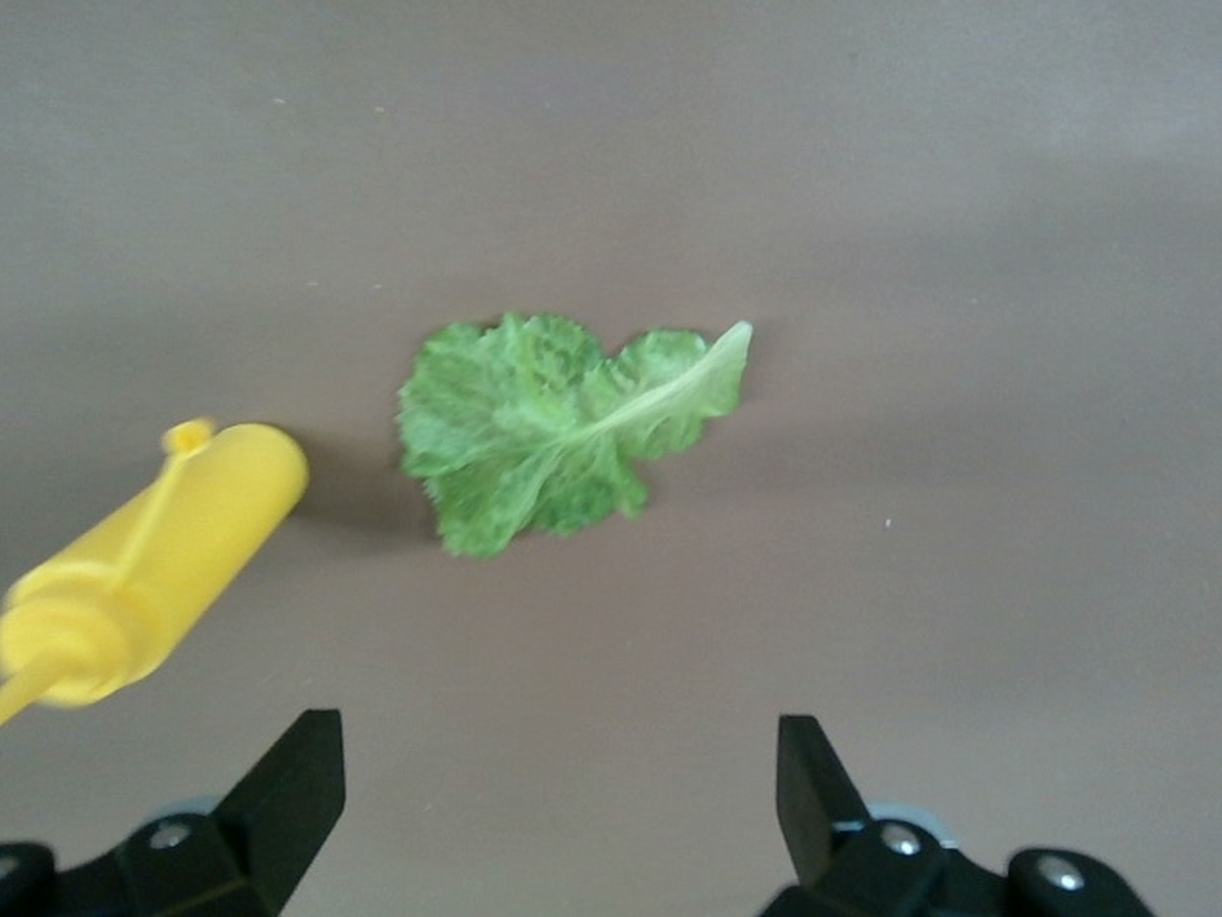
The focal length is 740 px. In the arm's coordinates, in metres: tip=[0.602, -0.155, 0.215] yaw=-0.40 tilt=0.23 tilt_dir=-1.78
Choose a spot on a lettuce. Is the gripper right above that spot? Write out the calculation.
Lettuce: at (527, 425)
Going straight down, the gripper lands at: (569, 454)
Error right in the picture ≈ -0.017 m
Error up in the picture ≈ 0.015 m
Picture right, in the arm's axes = (cos(yaw), sin(yaw)) = (cos(-0.40), sin(-0.40)) = (0.921, -0.389)
Picture up, in the arm's axes = (-sin(yaw), cos(yaw)) = (0.389, 0.921)
Move = error right × picture right + error up × picture up = -0.017 × (0.921, -0.389) + 0.015 × (0.389, 0.921) = (-0.010, 0.020) m
New position = tip + move = (0.602, -0.155) + (-0.010, 0.020) = (0.592, -0.135) m
Length of the move = √((-0.010)² + 0.020²) = 0.022 m
Lined up (within 0.02 m)? 0.022 ≥ 0.02, so no
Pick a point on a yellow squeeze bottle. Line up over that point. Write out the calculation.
Yellow squeeze bottle: at (100, 612)
Going straight down, the gripper lands at: (569, 454)
Error right in the picture ≈ -0.141 m
Error up in the picture ≈ -0.004 m
Picture right, in the arm's axes = (cos(yaw), sin(yaw)) = (cos(-0.40), sin(-0.40)) = (0.921, -0.389)
Picture up, in the arm's axes = (-sin(yaw), cos(yaw)) = (0.389, 0.921)
Move = error right × picture right + error up × picture up = -0.141 × (0.921, -0.389) + (-0.004) × (0.389, 0.921) = (-0.131, 0.051) m
New position = tip + move = (0.602, -0.155) + (-0.131, 0.051) = (0.471, -0.104) m
Length of the move = √((-0.131)² + 0.051²) = 0.141 m
Lined up before the move (within 0.02 m)? 0.141 ≥ 0.02, so no
